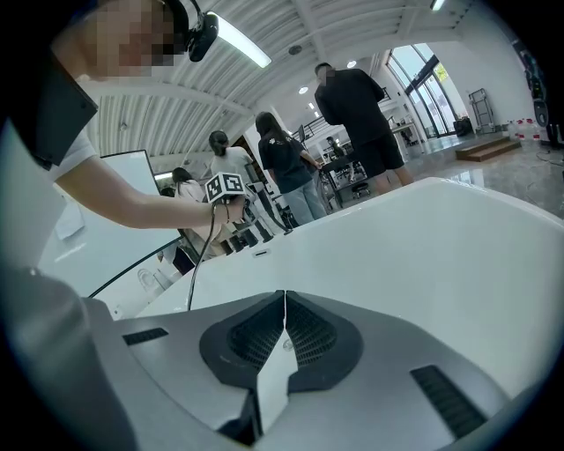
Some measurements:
How far are the surface at (326, 166) and the surface at (264, 122) from each other (m)?
=> 1.387m
what is distance of the surface at (174, 208) to the camera
Measure in m.
=> 0.232m
Is it the surface at (359, 191) or the surface at (315, 215) that's farther from the camera?
=> the surface at (359, 191)
So how far away from us is the surface at (264, 122) in this picture (m)?
=> 1.018m
What's the camera depth reading for the surface at (326, 166) (m)?
=> 2.082m
Quick one: depth of the surface at (222, 166) (m)?
=> 1.037m
The surface at (383, 172) is less than 2m from camera, true? Yes or no?
=> yes
